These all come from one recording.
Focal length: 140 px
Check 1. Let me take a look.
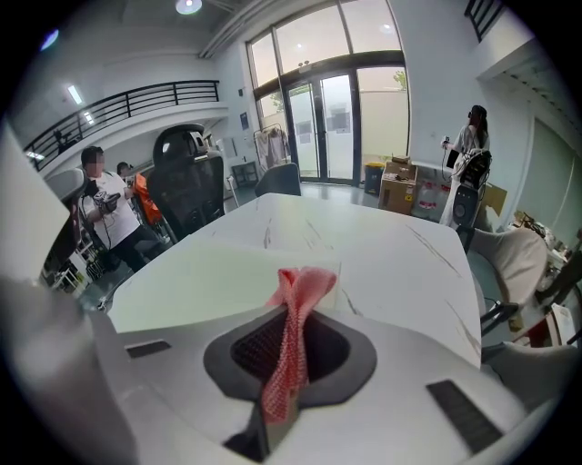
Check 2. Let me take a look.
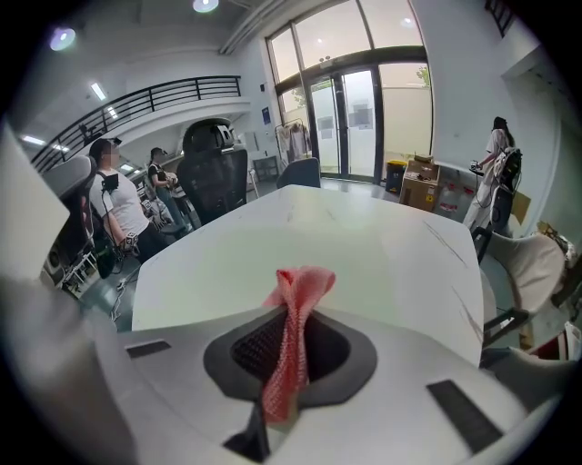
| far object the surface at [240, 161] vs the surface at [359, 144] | surface at [359, 144] |
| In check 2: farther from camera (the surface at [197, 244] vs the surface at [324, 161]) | surface at [324, 161] |
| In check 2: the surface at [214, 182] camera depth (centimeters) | 64.1 |
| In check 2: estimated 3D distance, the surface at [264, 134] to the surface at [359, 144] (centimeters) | 267.1 |
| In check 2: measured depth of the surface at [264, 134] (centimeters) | 344.9 |
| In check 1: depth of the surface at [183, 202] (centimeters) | 55.0 |
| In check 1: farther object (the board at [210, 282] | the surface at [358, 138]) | surface at [358, 138] |
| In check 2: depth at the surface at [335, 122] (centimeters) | 241.5 |
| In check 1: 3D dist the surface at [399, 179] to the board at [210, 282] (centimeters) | 234.2 |
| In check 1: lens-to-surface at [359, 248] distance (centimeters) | 25.7 |
